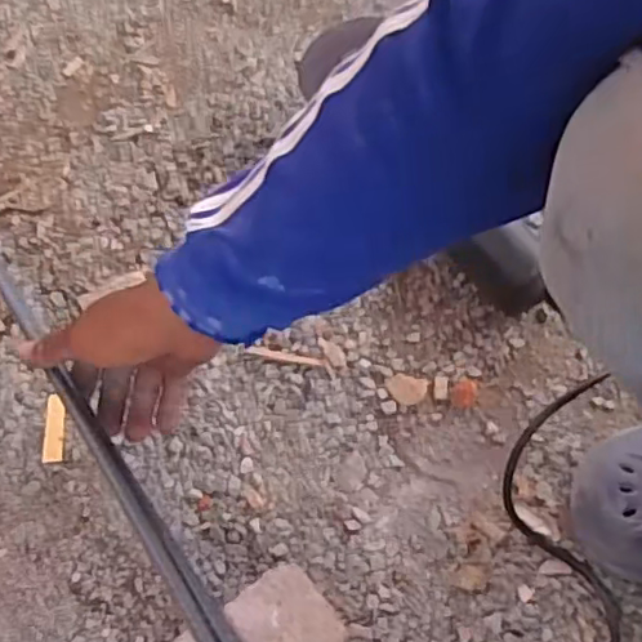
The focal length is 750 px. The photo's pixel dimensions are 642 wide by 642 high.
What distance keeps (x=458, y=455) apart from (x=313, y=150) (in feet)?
0.945

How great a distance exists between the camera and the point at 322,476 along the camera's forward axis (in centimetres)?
55.2

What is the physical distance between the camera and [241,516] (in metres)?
0.528

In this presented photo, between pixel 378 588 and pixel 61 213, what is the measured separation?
1.433ft

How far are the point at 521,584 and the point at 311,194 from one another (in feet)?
1.007

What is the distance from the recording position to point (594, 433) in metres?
0.574

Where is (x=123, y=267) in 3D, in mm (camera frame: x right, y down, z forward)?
(-173, -46, 657)

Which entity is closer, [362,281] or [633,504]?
[362,281]

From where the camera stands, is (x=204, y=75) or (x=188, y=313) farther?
(x=204, y=75)

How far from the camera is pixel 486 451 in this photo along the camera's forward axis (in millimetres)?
567

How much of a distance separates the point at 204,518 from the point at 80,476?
0.339ft

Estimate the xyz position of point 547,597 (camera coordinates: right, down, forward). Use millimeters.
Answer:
(152, 186, 501)

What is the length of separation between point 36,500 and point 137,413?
0.112 metres

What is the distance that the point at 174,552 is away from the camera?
0.434 meters

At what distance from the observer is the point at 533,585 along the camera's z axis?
50.5cm

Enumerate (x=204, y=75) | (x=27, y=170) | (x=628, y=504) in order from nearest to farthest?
(x=628, y=504) < (x=27, y=170) < (x=204, y=75)

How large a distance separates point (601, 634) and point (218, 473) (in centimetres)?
28.3

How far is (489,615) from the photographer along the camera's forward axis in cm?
49.7

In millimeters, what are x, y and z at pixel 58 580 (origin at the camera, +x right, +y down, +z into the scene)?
(-186, 184, 505)

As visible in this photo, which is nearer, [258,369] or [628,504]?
[628,504]

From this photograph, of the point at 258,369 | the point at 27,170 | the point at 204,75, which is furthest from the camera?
the point at 204,75

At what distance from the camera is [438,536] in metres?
0.530

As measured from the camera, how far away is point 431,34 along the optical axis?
0.319 metres
